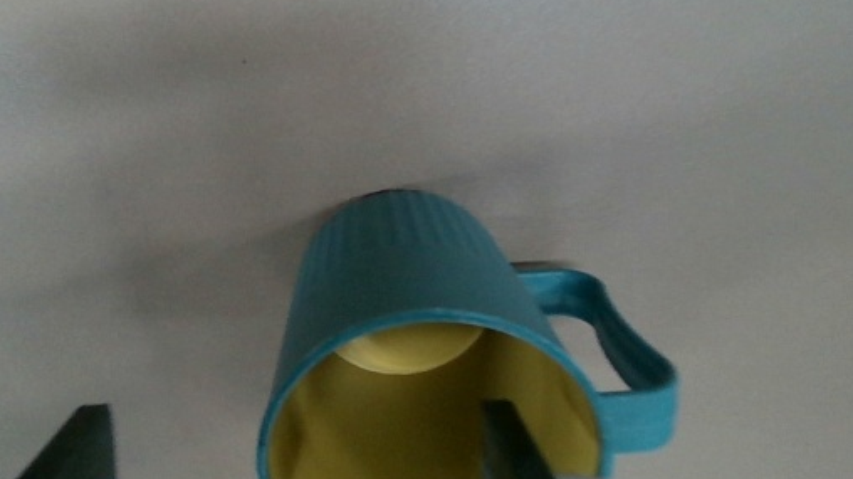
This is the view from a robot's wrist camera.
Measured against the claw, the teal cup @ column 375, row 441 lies right.
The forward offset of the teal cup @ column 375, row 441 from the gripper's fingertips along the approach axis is five centimetres.
